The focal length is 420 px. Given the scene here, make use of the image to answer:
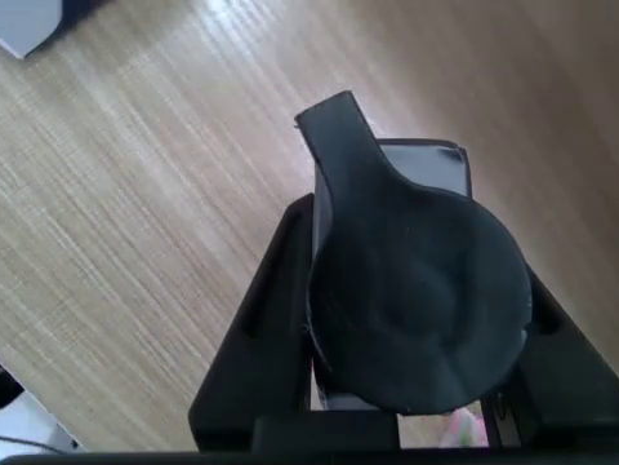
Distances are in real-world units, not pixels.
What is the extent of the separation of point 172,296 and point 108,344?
1.67 inches

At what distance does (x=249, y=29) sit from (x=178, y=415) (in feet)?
0.738

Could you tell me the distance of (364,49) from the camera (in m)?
0.249

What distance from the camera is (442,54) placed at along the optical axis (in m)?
0.255

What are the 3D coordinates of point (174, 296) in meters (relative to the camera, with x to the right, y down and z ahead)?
(-0.075, 0.036, 0.245)

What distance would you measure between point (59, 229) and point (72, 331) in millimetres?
56

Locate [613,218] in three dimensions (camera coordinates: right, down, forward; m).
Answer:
(0.215, -0.010, 0.279)

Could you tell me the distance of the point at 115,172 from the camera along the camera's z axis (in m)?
0.237

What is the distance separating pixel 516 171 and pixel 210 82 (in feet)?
0.650

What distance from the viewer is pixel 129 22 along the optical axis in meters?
0.233

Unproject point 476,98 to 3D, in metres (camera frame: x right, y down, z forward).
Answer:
(0.107, -0.086, 0.260)

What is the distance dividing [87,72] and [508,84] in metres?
0.249

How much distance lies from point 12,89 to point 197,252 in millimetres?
125

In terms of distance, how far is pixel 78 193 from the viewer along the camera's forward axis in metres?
0.235

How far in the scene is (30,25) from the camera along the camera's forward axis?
21.3 cm

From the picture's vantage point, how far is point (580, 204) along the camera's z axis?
10.81 inches

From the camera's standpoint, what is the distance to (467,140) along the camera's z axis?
26.1cm

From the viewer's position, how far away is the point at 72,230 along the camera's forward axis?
23.6cm
